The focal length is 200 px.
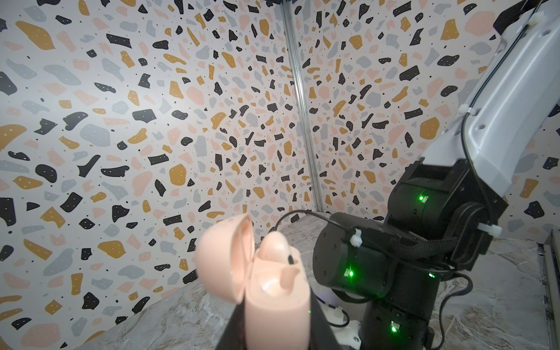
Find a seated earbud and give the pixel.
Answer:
[273, 246]

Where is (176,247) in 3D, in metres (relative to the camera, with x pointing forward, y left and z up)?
(0.641, 0.325, -0.192)

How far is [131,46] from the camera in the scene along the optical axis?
55.8 cm

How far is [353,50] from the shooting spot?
76.3 centimetres

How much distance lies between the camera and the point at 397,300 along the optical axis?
0.192 m

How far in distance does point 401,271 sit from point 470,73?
26.70 inches

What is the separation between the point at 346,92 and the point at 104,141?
0.848 m

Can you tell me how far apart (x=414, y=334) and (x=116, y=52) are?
0.816 meters

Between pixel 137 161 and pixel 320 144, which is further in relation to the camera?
pixel 320 144

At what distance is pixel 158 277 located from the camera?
1.996 ft

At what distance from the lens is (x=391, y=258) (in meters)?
0.188

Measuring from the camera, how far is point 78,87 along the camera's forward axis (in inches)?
19.35

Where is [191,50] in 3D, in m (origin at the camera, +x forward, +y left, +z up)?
(0.662, 0.284, 0.422)

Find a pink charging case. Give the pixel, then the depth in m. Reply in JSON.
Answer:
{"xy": [274, 305], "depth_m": 0.066}

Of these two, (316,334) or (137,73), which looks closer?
(316,334)

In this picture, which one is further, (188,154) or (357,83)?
(357,83)

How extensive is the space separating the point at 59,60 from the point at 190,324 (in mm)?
669

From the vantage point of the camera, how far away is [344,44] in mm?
782

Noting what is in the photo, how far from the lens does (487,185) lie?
17.5 centimetres
